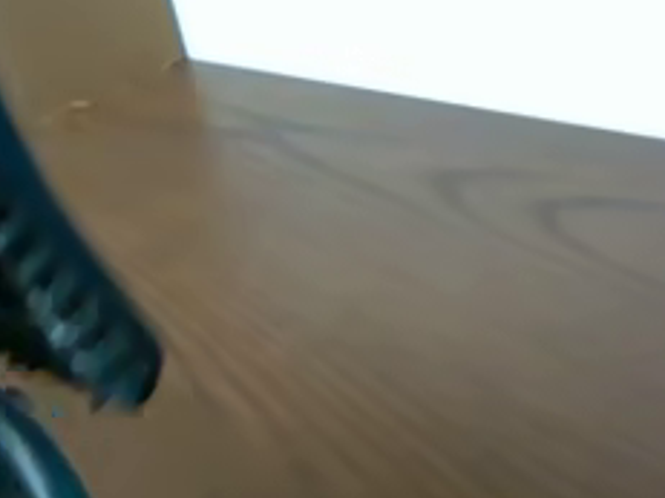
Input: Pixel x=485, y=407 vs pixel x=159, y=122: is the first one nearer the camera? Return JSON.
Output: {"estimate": true}
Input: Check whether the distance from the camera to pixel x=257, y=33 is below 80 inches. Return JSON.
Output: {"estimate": true}
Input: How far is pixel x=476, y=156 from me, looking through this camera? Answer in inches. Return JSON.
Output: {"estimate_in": 27.4}
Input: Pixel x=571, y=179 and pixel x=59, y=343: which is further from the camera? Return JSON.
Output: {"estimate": "pixel x=571, y=179"}
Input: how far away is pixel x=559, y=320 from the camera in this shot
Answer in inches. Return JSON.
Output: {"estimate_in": 19.9}
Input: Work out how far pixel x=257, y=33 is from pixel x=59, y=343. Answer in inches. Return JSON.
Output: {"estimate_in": 33.7}
